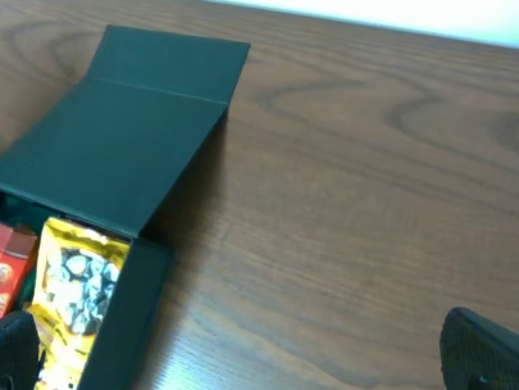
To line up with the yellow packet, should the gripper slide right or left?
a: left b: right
a
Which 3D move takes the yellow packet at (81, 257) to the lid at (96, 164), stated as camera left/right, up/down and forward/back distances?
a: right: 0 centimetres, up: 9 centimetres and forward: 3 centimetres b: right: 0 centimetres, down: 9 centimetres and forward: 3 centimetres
a
